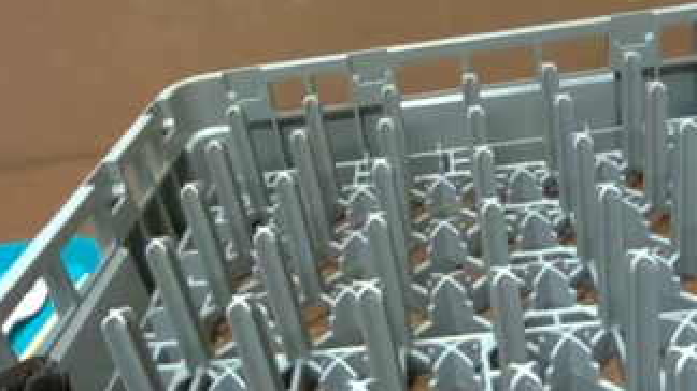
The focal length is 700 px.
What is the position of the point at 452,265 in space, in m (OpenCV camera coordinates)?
(0.064, 0.042, 0.422)

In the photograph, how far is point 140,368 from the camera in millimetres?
313

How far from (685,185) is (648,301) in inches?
4.88

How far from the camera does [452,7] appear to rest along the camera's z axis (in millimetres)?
573

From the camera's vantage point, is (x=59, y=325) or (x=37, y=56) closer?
(x=59, y=325)

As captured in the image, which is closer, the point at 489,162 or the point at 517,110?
the point at 489,162

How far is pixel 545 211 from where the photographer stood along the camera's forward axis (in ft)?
1.446

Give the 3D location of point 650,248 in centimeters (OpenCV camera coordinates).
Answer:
(17.5, 3.0, 39.4)

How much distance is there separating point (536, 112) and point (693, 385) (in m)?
0.311

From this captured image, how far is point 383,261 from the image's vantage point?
0.332 meters

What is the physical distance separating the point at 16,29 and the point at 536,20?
1.522 ft

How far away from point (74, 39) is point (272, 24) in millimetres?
185

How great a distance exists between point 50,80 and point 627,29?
1.673 ft

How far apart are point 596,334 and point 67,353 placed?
0.249 meters

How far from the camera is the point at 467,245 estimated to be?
16.94 inches

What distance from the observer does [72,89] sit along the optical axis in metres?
0.665

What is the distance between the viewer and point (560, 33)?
18.36 inches

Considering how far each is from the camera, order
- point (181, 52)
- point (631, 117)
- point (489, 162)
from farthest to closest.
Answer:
point (181, 52) → point (631, 117) → point (489, 162)

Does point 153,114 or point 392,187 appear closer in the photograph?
point 392,187

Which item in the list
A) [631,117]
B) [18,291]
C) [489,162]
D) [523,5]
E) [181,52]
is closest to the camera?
[18,291]

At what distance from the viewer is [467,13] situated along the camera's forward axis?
0.574 m

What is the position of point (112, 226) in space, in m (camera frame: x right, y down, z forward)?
(-0.128, 0.016, 0.395)

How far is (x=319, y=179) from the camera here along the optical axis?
1.543ft
